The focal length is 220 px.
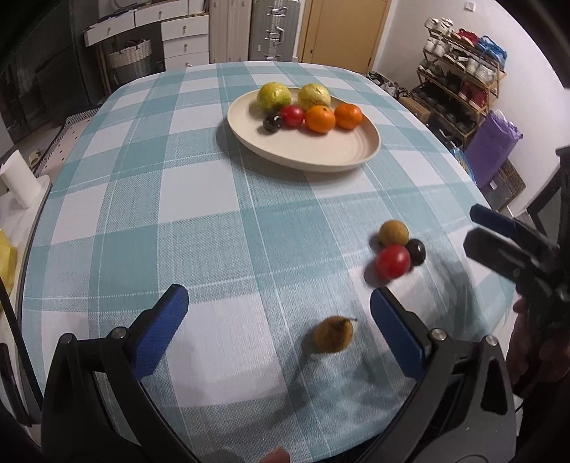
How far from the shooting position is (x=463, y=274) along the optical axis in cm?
17.9

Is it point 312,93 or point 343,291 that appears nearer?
point 343,291

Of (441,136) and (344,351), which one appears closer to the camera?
(344,351)

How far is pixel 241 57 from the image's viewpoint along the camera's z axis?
4.248 ft

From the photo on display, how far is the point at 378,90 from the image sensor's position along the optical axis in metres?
0.455

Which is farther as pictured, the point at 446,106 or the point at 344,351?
the point at 446,106

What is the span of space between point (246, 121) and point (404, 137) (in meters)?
0.269

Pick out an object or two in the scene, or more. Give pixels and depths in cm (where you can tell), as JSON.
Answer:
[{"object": "brown round fruit", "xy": [393, 232], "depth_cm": 17.2}, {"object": "purple bag", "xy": [493, 146]}, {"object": "small brown pear-like fruit", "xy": [334, 335], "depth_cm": 12.2}, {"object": "red tomato", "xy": [393, 262], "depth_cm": 15.3}, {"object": "shoe rack", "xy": [460, 82]}, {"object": "dark plum", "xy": [416, 251], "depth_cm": 16.5}]

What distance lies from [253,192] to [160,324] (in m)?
0.153

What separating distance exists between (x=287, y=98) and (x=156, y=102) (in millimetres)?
243

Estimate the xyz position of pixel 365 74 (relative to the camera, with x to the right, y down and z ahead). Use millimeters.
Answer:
(1021, -1771, 2026)

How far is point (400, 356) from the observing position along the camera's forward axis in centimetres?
6.7

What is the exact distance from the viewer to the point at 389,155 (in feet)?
0.907

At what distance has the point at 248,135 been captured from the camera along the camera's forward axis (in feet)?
0.824

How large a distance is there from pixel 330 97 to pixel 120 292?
1.218 ft

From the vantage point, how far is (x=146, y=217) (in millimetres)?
179

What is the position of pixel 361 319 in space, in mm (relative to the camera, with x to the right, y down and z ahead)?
(63, 75, 150)

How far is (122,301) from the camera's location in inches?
5.24
